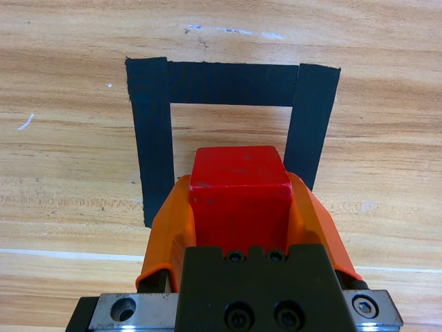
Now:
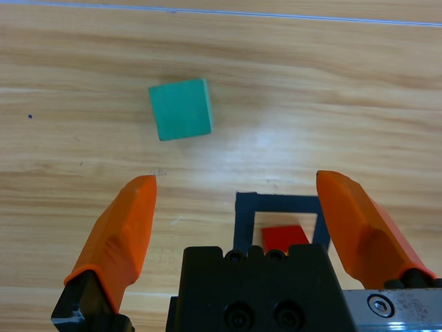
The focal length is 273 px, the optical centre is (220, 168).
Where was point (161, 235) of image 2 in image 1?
[8, 152]
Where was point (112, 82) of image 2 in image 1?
out of view
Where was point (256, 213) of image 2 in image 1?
[172, 106]
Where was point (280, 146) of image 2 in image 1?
out of view
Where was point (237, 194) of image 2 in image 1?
[128, 63]
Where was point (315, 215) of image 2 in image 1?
[288, 109]
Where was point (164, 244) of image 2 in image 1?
[19, 168]
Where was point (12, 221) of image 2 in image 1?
out of view
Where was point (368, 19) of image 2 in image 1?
out of view
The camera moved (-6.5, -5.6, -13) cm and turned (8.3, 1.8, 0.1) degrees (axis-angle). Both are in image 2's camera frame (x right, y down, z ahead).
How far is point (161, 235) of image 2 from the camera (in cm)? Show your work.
Same point in image 1: (8, 152)
Lens distortion: small
Corrected for the turn = (8, 152) rotated by (-8.3, -1.8, -0.1) degrees = (-7, 192)
Disparity in x = -7 - 161 = -168 px
Pixels from centre = -7 - 220 = -227 px
Depth = (focal length * move right - pixels from centre * move ahead) / disparity = (273 * (-6.5) - (-227) * (-13)) / (-168) = (-1774.5 - 2951) / (-168) = -4725.5 / (-168) = 28.1 cm
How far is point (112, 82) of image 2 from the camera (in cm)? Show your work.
Same point in image 1: out of view, so can't triangulate
Depth by eye ~ 23.0 cm
